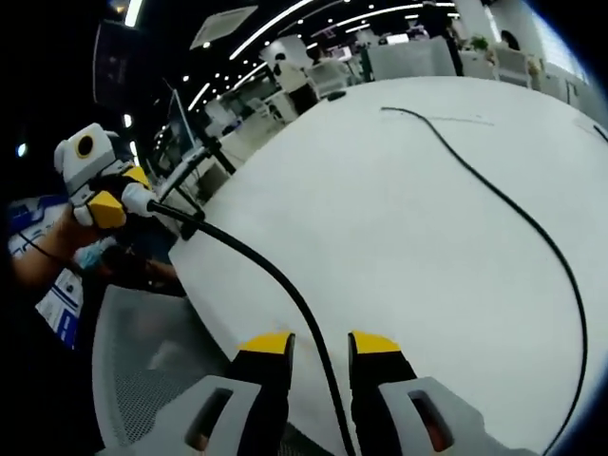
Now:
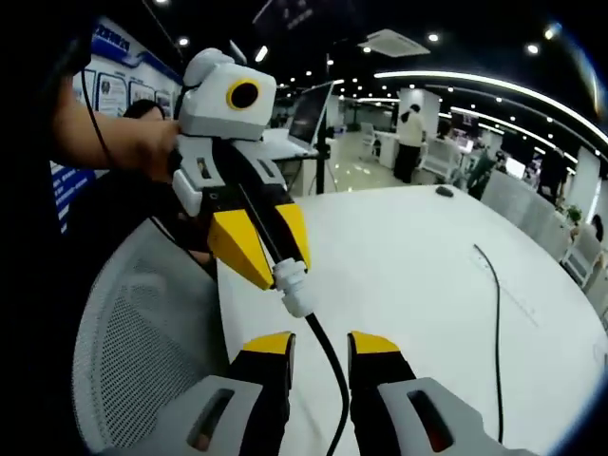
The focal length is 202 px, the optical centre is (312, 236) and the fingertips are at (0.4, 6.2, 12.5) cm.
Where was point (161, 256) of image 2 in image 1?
[132, 305]
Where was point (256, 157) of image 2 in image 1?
[116, 168]
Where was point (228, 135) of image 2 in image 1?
[94, 173]
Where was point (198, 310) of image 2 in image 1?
[183, 328]
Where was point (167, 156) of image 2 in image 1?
[70, 214]
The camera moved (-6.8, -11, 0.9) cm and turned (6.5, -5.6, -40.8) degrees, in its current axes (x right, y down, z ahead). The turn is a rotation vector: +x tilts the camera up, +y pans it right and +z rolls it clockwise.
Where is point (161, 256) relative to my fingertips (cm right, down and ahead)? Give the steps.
Same point in image 1: (132, 305)
Lens distortion: too large to triangulate
Depth by eye ≈ 24.5 cm
Right of the camera ≈ -23.2 cm
Down from the camera ≈ 3.0 cm
From the fingertips = (right, down, depth) - fingertips = (-23.2, 3.0, 24.5) - (0.4, 6.2, 12.5) = (-23.6, -3.2, 12.0) cm
Between the fingers? no
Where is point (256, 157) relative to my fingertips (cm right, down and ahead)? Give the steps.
Same point in image 1: (116, 168)
Lens distortion: too large to triangulate
Depth by eye ≈ 15.6 cm
Right of the camera ≈ -4.7 cm
Down from the camera ≈ -6.7 cm
From the fingertips = (right, down, depth) - fingertips = (-4.7, -6.7, 15.6) - (0.4, 6.2, 12.5) = (-5.1, -12.9, 3.1) cm
Between the fingers? no
